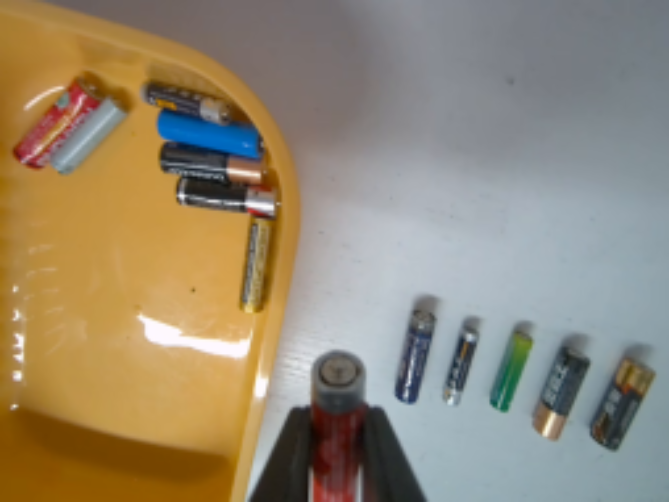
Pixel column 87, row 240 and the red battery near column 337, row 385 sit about 164 mm from each other.
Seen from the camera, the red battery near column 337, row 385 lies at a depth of 83 mm.
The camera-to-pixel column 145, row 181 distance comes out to 168 mm.
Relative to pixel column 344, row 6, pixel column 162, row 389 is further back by 48 mm.
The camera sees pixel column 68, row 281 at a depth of 181 mm.
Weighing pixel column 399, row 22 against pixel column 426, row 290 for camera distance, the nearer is pixel column 399, row 22.
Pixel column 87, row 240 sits 175 mm from the camera.
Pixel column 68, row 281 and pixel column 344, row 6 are 195 mm apart.
